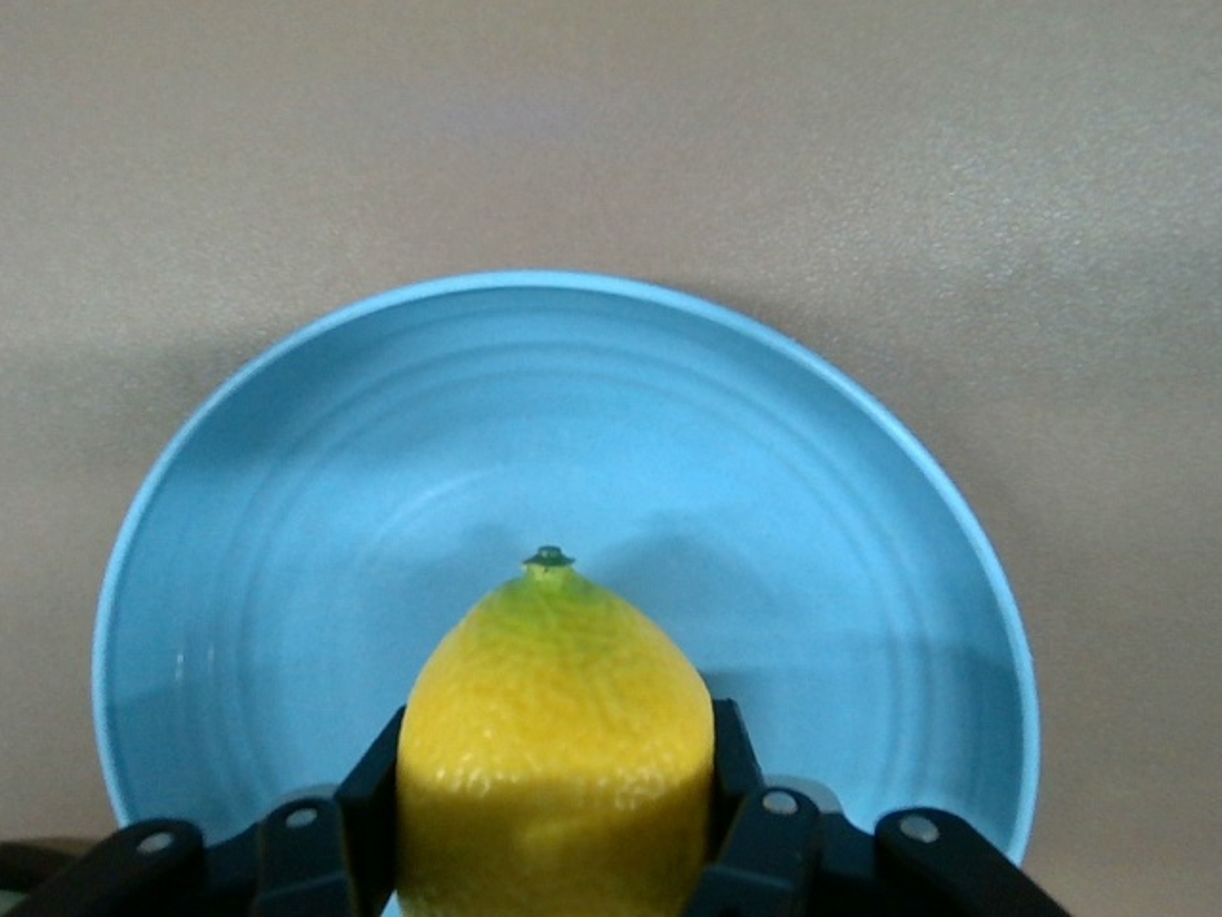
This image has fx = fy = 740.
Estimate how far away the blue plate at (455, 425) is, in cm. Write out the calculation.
True size ≈ 17.6 cm
Edge pixels: (116, 549), (1001, 570)
Size in the image = √((1001 − 116)² + (570 − 549)²) = 885 px
Depth = focal length × true size / size in the image = 740 × 17.6 / 885 = 14.7 cm
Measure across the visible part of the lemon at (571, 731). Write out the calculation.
True size ≈ 5.3 cm
Edge pixels: (401, 731), (713, 731)
Size in the image = 713 − 401 = 312 px
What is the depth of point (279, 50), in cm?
15.8
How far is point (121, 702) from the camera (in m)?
0.159
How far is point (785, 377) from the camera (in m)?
0.140
